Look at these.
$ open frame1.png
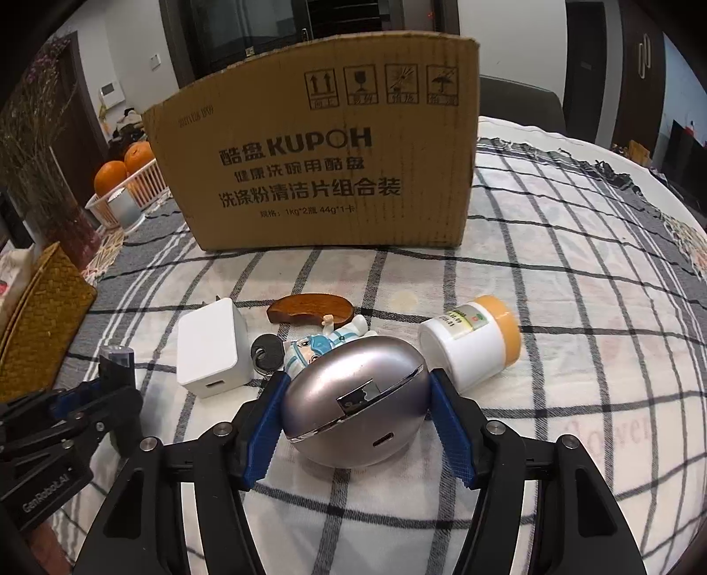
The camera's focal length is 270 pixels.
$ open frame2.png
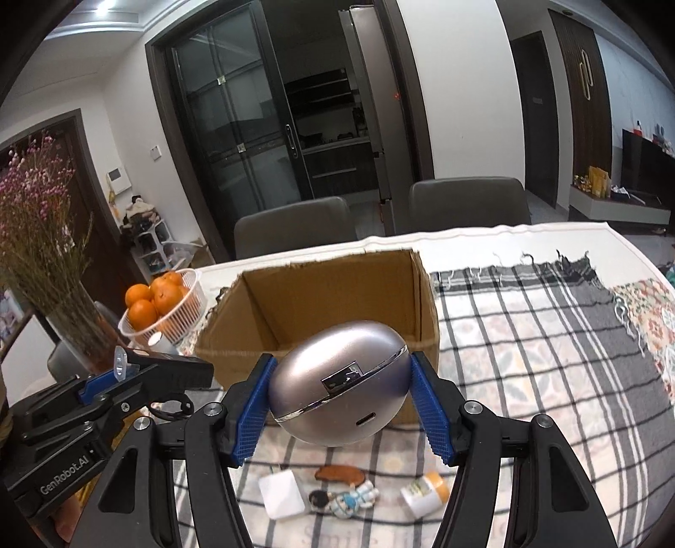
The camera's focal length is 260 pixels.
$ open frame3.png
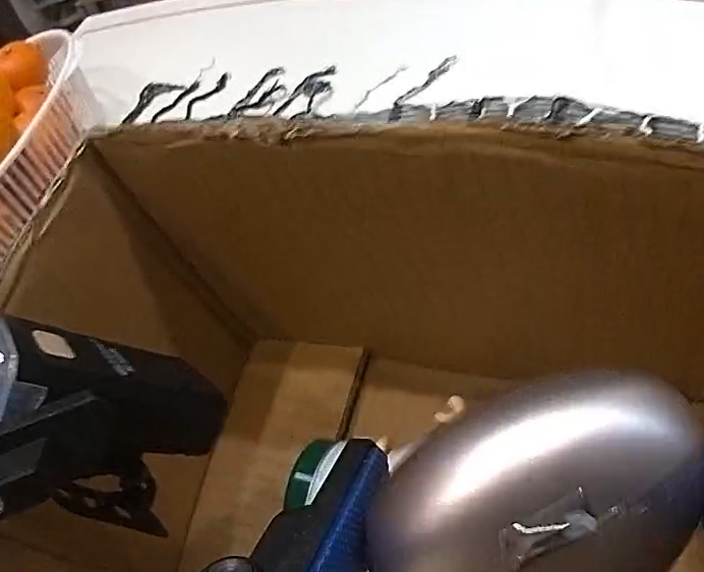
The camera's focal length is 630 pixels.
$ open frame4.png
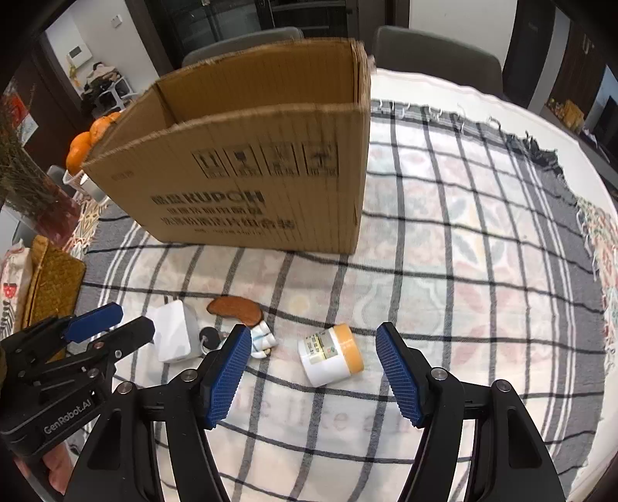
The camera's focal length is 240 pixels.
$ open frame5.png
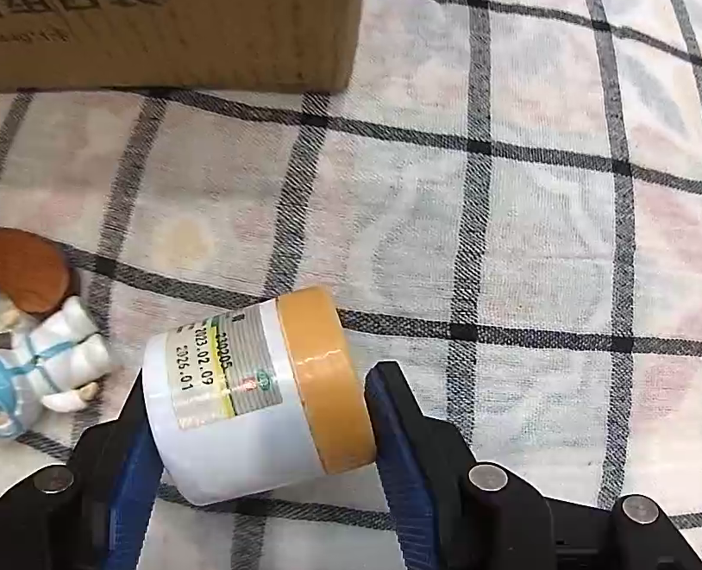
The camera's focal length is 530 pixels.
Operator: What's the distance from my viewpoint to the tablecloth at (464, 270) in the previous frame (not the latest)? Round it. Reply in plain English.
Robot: Approximately 20 cm.
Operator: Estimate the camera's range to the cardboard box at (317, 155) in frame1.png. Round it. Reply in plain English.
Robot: The camera is 15 cm from the cardboard box at (317, 155) in frame1.png.
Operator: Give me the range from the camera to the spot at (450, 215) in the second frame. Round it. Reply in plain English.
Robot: Approximately 65 cm.
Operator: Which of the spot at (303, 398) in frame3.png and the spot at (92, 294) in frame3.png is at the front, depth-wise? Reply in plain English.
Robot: Going with the spot at (92, 294) in frame3.png.
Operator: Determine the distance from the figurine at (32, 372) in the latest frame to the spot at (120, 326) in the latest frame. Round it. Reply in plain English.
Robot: That's roughly 3 cm.
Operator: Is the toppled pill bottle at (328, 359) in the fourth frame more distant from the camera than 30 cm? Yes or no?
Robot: no
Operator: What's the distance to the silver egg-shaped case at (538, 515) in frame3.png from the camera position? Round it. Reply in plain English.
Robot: Depth: 9 cm.
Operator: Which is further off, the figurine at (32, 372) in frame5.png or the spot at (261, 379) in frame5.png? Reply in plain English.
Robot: The figurine at (32, 372) in frame5.png, by depth.
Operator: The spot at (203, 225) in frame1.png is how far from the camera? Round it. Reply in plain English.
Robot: It's about 20 cm away.
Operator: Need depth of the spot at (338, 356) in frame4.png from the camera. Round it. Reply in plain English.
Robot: Its depth is about 15 cm.
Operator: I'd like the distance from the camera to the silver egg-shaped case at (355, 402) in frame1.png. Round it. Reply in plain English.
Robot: It's 9 cm away.
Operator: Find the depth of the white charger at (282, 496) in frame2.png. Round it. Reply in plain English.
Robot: 21 cm from the camera.
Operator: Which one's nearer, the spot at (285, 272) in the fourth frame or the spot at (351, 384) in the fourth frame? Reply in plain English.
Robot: The spot at (351, 384) in the fourth frame, by the look of it.
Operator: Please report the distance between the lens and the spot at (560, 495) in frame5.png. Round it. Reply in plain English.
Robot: 14 cm, roughly.
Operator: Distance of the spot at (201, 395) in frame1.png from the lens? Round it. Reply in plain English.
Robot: I'd estimate 14 cm.
